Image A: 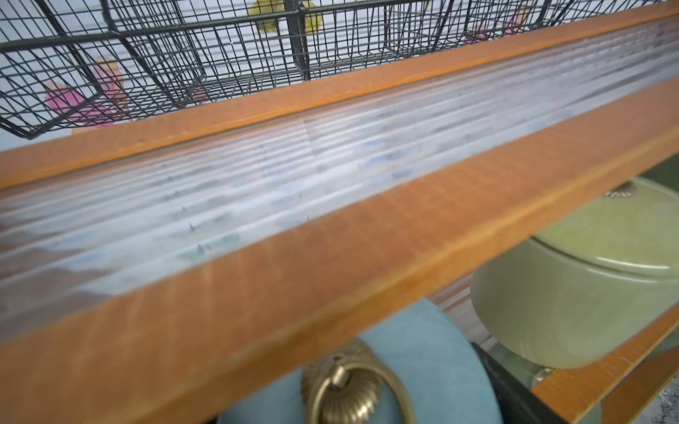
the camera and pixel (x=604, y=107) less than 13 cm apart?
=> Yes
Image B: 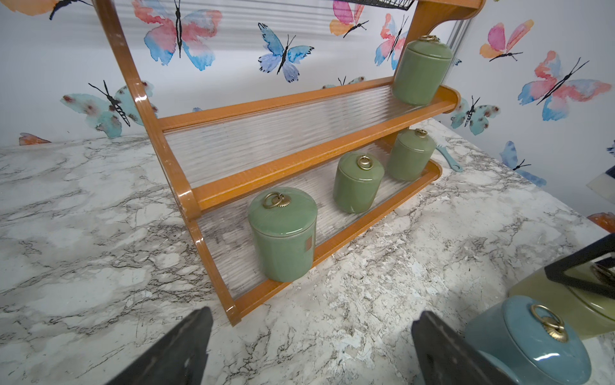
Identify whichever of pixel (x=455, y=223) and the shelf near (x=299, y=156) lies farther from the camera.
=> Pixel (x=455, y=223)
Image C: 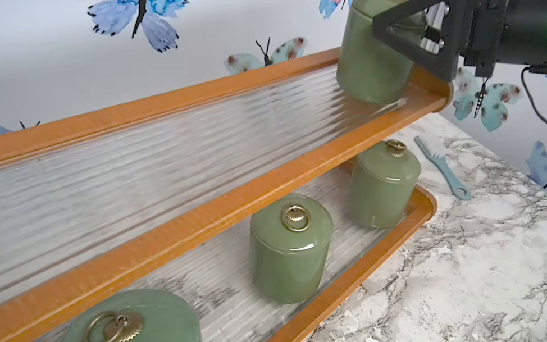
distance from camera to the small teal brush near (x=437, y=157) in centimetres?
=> Approx. 63.2 cm
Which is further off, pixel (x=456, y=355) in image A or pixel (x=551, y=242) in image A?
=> Pixel (x=551, y=242) in image A
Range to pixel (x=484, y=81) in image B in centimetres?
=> Approx. 65.9 cm
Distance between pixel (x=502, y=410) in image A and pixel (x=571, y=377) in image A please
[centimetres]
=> Approx. 11.5 cm
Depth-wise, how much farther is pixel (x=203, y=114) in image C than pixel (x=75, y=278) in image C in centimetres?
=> Approx. 14.6 cm
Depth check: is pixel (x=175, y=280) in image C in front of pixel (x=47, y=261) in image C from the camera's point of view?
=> No
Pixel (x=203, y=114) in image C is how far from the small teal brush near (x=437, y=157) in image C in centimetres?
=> Approx. 44.9 cm
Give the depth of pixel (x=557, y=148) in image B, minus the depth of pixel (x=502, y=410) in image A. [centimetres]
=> 47.3 cm
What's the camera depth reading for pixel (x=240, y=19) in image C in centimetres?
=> Approx. 60.1 cm
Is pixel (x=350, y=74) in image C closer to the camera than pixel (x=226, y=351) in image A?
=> No
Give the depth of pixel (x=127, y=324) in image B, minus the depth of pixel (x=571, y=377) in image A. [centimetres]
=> 11.2 cm
